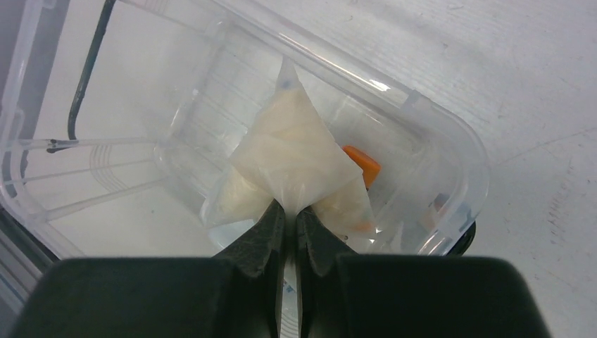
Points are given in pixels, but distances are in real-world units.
1. Distance of the spot at (x=243, y=162) relative to the spot at (x=42, y=233)?
Roughly 39.5 centimetres.
2. Distance of the spot at (x=354, y=141) relative to the spot at (x=256, y=182)?
Roughly 11.0 centimetres.
3. Distance of the spot at (x=281, y=229) relative to the spot at (x=75, y=137)?
Roughly 34.3 centimetres.
4. For this image, determine the depth of the spot at (x=409, y=227).
Roughly 22.1 centimetres.
5. Estimate how far from the lens the spot at (x=75, y=137) is.
Roughly 34.2 centimetres.
6. How far is the spot at (x=42, y=233) from me, looking through this camera?
Roughly 38.7 centimetres.
7. Check which of the spot at (x=256, y=182) and the spot at (x=281, y=229) is farther from the camera.
The spot at (x=256, y=182).
8. Is it the case that the spot at (x=354, y=141) is closer to the camera than the spot at (x=243, y=162)? Reply YES or NO.
NO.
